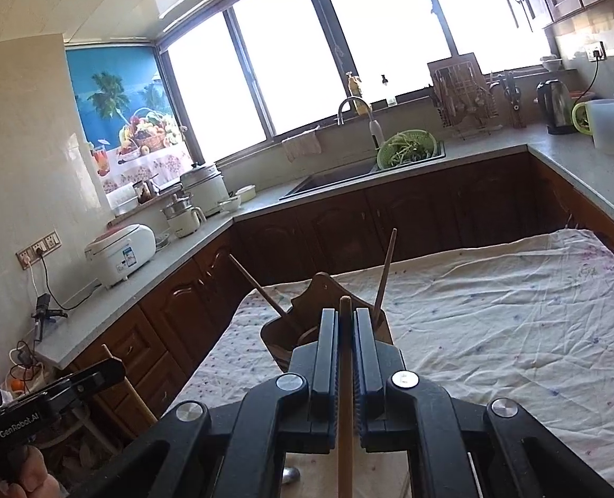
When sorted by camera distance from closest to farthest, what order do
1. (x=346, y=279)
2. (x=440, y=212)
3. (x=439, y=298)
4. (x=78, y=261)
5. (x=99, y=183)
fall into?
(x=439, y=298)
(x=346, y=279)
(x=440, y=212)
(x=78, y=261)
(x=99, y=183)

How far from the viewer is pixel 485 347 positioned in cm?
38.5

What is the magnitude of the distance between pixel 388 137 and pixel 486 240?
803mm

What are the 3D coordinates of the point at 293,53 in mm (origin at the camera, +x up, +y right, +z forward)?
(1283, -116, 1867)

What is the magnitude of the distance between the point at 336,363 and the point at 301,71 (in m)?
2.177

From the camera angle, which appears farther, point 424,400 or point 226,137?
point 226,137

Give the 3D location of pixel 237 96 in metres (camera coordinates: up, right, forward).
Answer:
(1.089, -0.526, 2.133)

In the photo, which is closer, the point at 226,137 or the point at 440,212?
the point at 440,212

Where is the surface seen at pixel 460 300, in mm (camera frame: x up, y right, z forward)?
(-89, 255, 498)

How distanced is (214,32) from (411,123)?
1601 mm

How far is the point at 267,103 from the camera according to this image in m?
2.098

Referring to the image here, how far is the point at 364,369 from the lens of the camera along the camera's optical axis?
0.281 feet

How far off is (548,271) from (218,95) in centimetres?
236.3

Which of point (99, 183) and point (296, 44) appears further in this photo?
point (296, 44)

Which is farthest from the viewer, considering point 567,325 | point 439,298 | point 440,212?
point 440,212

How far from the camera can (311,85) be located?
192.9 centimetres

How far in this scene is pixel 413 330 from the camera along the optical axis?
48.6 centimetres

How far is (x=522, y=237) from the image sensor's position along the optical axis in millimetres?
1161

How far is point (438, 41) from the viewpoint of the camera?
1506mm

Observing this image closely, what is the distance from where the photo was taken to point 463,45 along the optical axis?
1.460m

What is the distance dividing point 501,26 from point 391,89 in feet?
2.680

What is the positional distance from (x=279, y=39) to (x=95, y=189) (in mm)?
1492

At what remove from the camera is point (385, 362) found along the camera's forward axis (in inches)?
3.55
